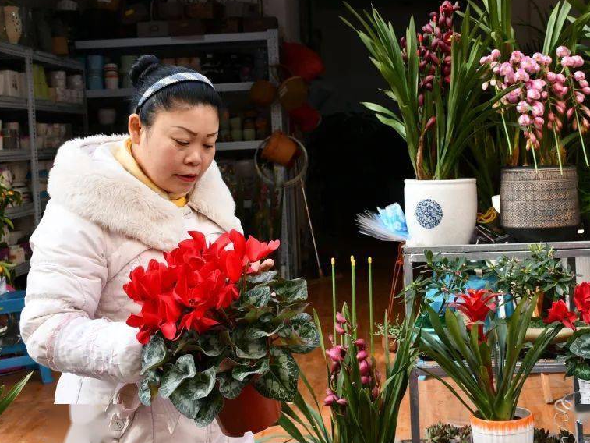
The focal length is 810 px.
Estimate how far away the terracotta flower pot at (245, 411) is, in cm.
127.2
